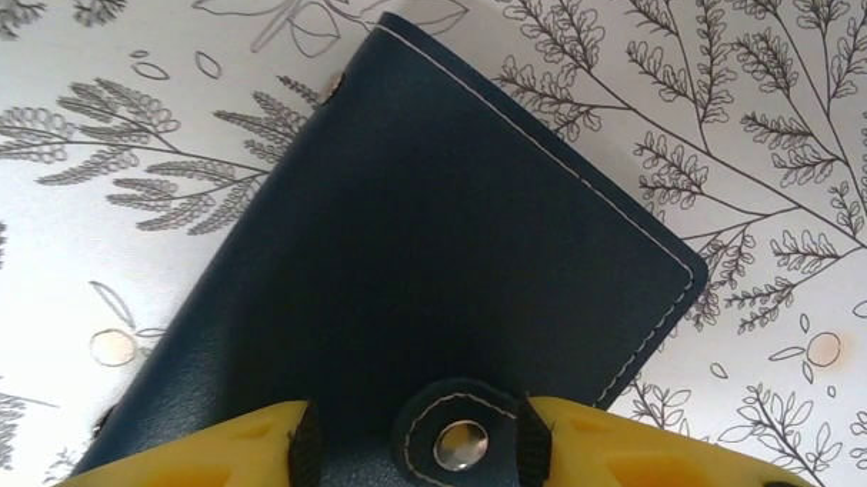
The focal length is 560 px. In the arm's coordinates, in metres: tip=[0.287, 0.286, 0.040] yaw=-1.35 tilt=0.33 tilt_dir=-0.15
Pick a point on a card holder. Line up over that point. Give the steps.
Card holder: at (439, 284)
Where the gripper would land: (415, 404)
Error right in the image ≈ 0.005 m
Error up in the image ≈ 0.021 m
Image right, in the arm's axes = (cos(yaw), sin(yaw)) = (cos(-1.35), sin(-1.35)) = (0.219, -0.976)
Image up, in the arm's axes = (-sin(yaw), cos(yaw)) = (0.976, 0.219)
Move = error right × image right + error up × image up = 0.005 × (0.219, -0.976) + 0.021 × (0.976, 0.219) = (0.022, 0.000) m
Goal = tip + move = (0.287, 0.286) + (0.022, 0.000) = (0.309, 0.286) m
Distance to move = √(0.022² + 0.000²) = 0.022 m
Lined up before moving (within 0.02 m)? 0.022 ≥ 0.02, so no
